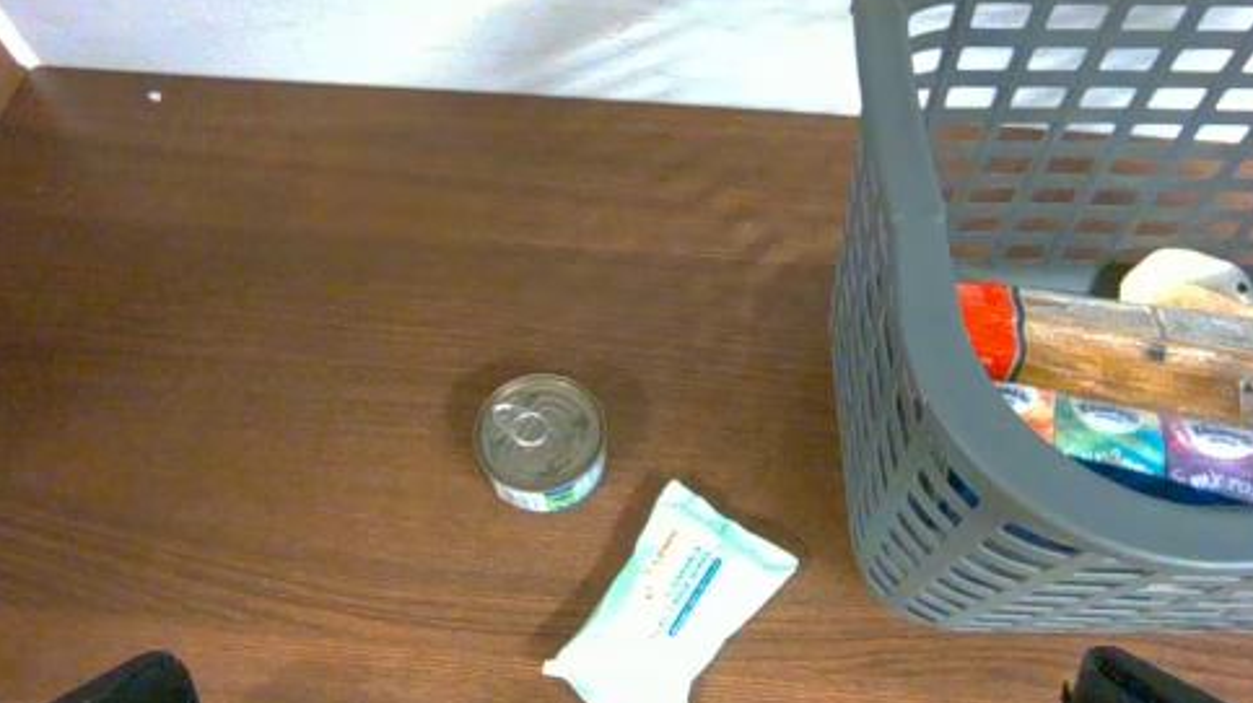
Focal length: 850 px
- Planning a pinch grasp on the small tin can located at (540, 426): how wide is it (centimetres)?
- The width of the small tin can located at (540, 426) is 7.4 cm.
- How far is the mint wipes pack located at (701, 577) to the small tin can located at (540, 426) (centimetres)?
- The 3D distance between the mint wipes pack located at (701, 577) and the small tin can located at (540, 426) comes to 12.5 cm.
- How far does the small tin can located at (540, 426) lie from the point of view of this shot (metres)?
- The depth of the small tin can located at (540, 426) is 0.485 m.
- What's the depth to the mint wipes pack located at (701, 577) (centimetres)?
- The mint wipes pack located at (701, 577) sits 44.9 cm from the camera.
